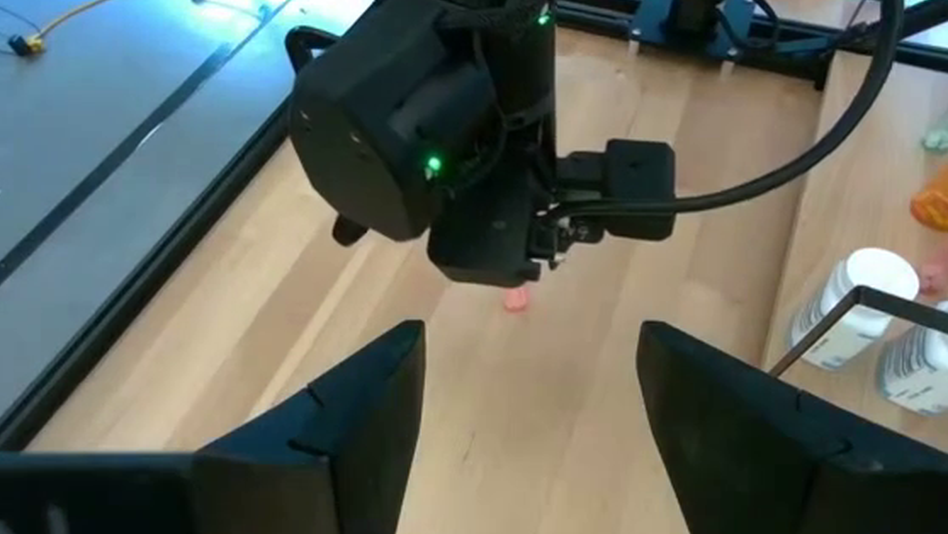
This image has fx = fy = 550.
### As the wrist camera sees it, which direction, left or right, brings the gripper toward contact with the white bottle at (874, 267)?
Right.

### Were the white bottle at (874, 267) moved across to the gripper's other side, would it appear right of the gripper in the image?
No.

